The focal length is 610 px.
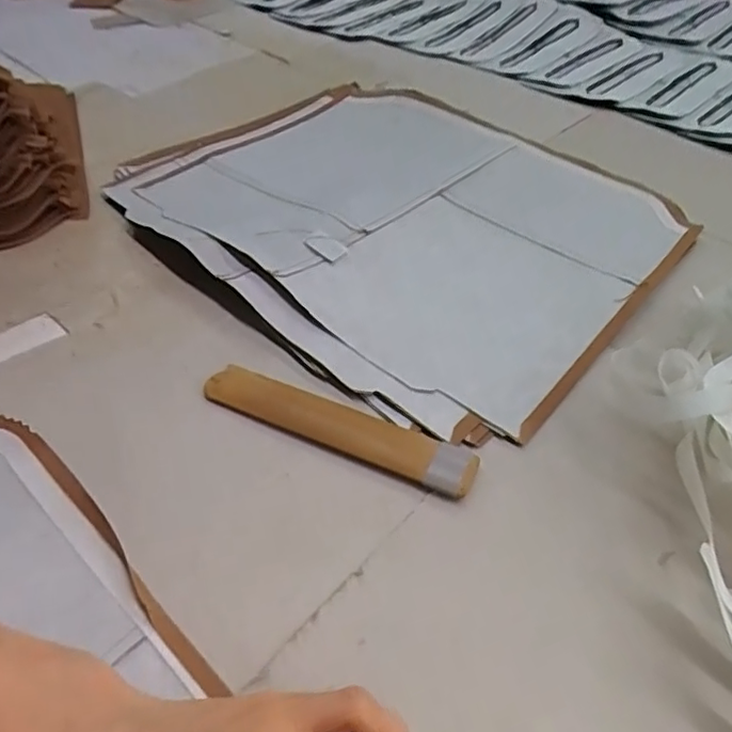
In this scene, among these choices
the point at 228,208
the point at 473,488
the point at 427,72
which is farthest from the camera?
the point at 427,72

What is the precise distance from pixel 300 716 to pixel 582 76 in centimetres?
77.6

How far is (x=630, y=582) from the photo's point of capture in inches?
11.76

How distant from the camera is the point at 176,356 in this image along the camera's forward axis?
1.322ft

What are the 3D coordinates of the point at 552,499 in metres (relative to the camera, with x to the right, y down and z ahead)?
(0.101, 0.073, 0.334)

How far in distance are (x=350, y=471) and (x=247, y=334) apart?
0.134 metres

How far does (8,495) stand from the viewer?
330 millimetres

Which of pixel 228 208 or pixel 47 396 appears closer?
pixel 47 396

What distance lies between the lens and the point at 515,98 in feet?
2.352

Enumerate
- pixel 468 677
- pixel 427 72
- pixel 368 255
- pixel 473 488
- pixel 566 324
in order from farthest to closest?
1. pixel 427 72
2. pixel 368 255
3. pixel 566 324
4. pixel 473 488
5. pixel 468 677

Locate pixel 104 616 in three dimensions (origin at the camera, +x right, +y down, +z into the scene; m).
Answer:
(-0.122, 0.117, 0.286)

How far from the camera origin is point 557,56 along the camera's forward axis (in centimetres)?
79.9

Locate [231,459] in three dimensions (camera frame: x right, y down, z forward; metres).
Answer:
(-0.078, 0.054, 0.354)

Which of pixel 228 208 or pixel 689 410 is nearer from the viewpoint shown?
pixel 689 410

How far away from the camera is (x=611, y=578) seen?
0.301 metres

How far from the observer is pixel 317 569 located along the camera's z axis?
30.3 cm

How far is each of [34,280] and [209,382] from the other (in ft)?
0.648

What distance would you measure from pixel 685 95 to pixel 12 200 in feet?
2.341

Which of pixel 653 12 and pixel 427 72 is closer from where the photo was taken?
pixel 427 72

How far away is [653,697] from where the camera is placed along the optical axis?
263 millimetres

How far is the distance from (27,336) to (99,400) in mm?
91

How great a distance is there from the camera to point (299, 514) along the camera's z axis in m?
0.325

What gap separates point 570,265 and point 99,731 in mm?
409
